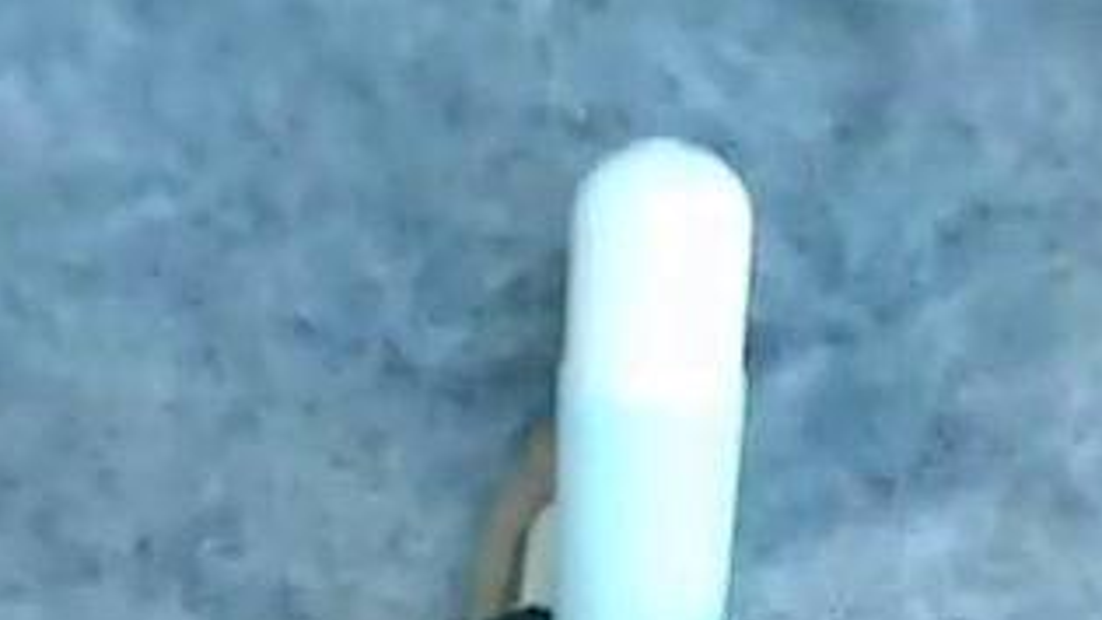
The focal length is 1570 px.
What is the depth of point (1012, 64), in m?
0.10
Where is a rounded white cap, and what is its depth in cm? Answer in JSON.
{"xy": [666, 222], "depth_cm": 10.4}
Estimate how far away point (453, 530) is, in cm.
12.5
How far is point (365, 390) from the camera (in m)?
0.12
